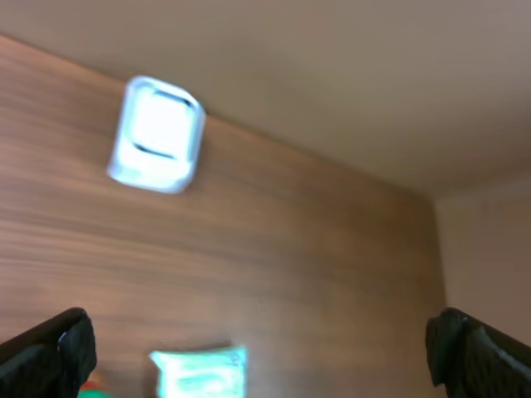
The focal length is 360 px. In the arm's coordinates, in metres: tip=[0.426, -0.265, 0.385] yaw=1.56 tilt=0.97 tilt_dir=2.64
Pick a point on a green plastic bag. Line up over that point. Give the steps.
Green plastic bag: at (202, 374)
Spot straight below the gripper: (66, 329)
Error right in the image ≈ 0.157 m
Error up in the image ≈ -0.051 m
Image right, in the arm's axes = (cos(yaw), sin(yaw)) = (cos(1.56), sin(1.56)) = (0.011, 1.000)
Image up, in the arm's axes = (-sin(yaw), cos(yaw)) = (-1.000, 0.011)
Move = error right × image right + error up × image up = 0.157 × (0.011, 1.000) + (-0.051) × (-1.000, 0.011) = (0.053, 0.156) m
New position = tip + move = (0.426, -0.265) + (0.053, 0.156) = (0.479, -0.109) m
Length of the move = √(0.053² + 0.156²) = 0.165 m
Lined up before the move (within 0.02 m)? 0.165 ≥ 0.02, so no
